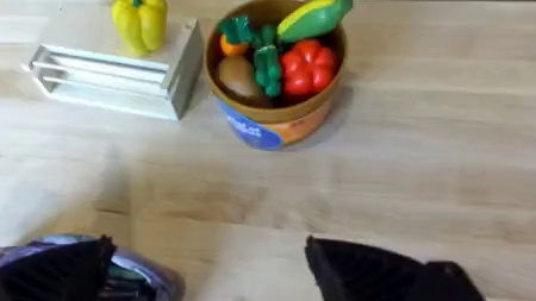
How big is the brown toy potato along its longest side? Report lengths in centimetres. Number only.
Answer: 5.3
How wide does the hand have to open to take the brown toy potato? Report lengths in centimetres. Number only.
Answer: 2.9
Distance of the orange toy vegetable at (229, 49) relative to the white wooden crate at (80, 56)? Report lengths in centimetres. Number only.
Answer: 19.5
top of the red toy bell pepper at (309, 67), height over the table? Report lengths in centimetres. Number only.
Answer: 10.6
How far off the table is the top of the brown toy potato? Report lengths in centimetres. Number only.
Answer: 10.1
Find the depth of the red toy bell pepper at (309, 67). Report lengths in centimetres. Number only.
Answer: 40.4
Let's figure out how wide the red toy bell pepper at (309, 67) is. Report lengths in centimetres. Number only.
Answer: 4.7
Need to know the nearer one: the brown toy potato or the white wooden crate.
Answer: brown toy potato
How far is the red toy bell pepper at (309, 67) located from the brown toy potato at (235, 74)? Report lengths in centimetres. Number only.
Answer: 6.9
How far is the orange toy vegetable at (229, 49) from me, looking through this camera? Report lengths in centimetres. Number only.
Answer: 43.4
